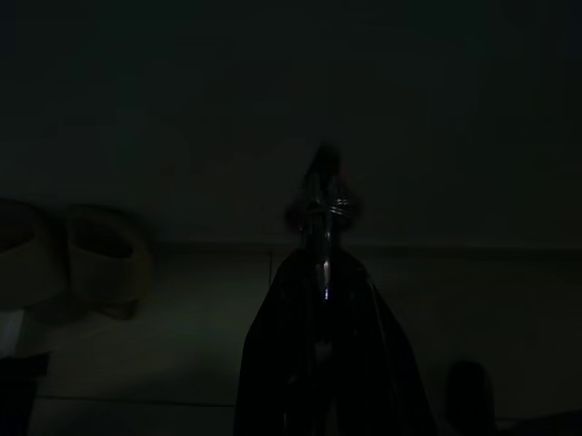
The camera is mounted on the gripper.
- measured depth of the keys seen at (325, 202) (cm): 10.6
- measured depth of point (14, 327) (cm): 54.9
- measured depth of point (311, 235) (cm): 9.6
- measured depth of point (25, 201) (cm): 45.6
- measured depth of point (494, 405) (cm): 60.2
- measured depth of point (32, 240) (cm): 46.7
